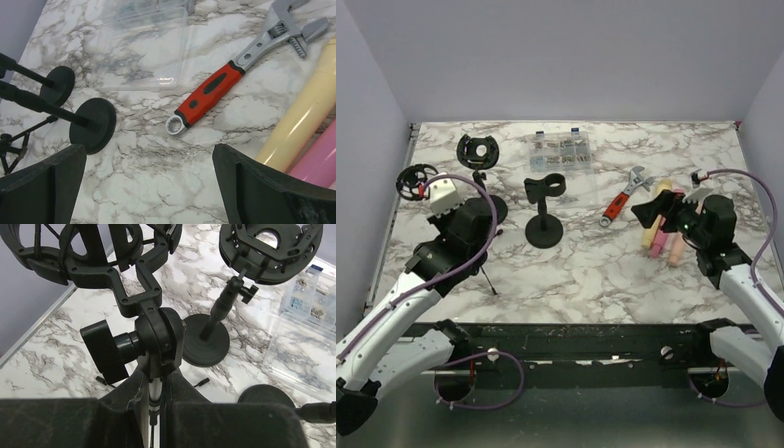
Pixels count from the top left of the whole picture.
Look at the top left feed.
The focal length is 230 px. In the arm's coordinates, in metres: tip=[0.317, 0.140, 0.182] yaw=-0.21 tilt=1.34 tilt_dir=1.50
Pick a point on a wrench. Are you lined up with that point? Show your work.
Wrench: at (215, 86)
Where the gripper would land if lowered straight down: (222, 183)
Offset right in the image ≈ 0.011 m, ignoring height (the point only appears left of the landing spot because of the viewpoint)
Offset up in the image ≈ 0.124 m
Image right, in the arm's axes = (cos(yaw), sin(yaw)) = (cos(-0.21), sin(-0.21)) = (0.978, -0.208)
Image up, in the arm's axes = (-sin(yaw), cos(yaw)) = (0.208, 0.978)
Move = offset right × image right + offset up × image up = 0.011 × (0.978, -0.208) + 0.124 × (0.208, 0.978) = (0.037, 0.119) m
Target = tip + move = (0.317, 0.140) + (0.037, 0.119) = (0.354, 0.259) m
Length of the move = √(0.037² + 0.119²) = 0.125 m
Lined up (within 0.02 m)? 0.125 ≥ 0.02, so no
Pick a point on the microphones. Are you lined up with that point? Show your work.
Microphones: at (307, 118)
Where the gripper would land if lowered straight down: (222, 183)
Offset right in the image ≈ 0.103 m
Offset up in the image ≈ 0.049 m
Image right, in the arm's axes = (cos(yaw), sin(yaw)) = (cos(-0.21), sin(-0.21)) = (0.978, -0.208)
Image up, in the arm's axes = (-sin(yaw), cos(yaw)) = (0.208, 0.978)
Move = offset right × image right + offset up × image up = 0.103 × (0.978, -0.208) + 0.049 × (0.208, 0.978) = (0.111, 0.026) m
Target = tip + move = (0.317, 0.140) + (0.111, 0.026) = (0.428, 0.166) m
Length of the move = √(0.111² + 0.026²) = 0.114 m
Lined up (within 0.02 m)? 0.114 ≥ 0.02, so no
